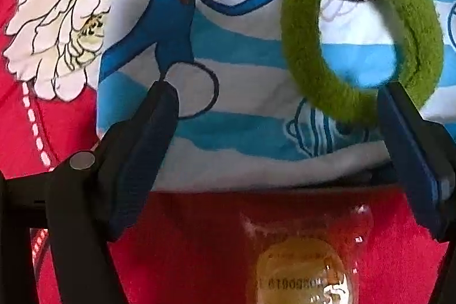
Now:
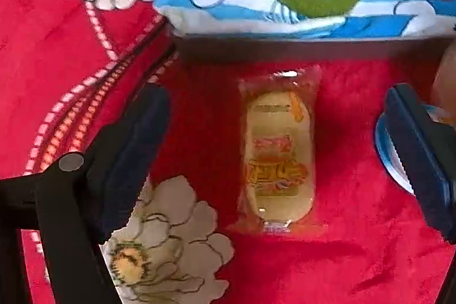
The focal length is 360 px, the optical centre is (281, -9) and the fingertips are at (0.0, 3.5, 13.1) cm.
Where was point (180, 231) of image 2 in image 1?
out of view
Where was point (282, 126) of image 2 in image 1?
[309, 300]
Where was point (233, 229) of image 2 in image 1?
out of view
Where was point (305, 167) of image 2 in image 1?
out of view
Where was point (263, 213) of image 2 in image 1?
out of view
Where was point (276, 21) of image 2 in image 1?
[303, 146]
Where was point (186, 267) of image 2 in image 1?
out of view
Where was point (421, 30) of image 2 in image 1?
out of view
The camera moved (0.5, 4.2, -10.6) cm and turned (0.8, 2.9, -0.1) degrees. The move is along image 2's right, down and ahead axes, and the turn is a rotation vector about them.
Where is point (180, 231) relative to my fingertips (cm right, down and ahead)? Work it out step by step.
Same point in image 1: out of view, so can't triangulate
Estimated depth ≈ 17.6 cm
Right of the camera ≈ -6.1 cm
Down from the camera ≈ 14.5 cm
From the fingertips = (right, down, depth) - fingertips = (-6.1, 14.5, 17.6) - (0.0, 3.5, 13.1) = (-6.1, 11.0, 4.5) cm
If I closed now, would that point be between the fingertips? no
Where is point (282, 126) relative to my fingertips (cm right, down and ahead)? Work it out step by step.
Same point in image 1: (309, 300)
Lens distortion: too large to triangulate
Estimated depth ≈ 20.2 cm
Right of the camera ≈ 0.1 cm
Down from the camera ≈ 7.9 cm
From the fingertips = (right, down, depth) - fingertips = (0.1, 7.9, 20.2) - (0.0, 3.5, 13.1) = (0.1, 4.4, 7.1) cm
If I closed now, would that point be between the fingertips? no
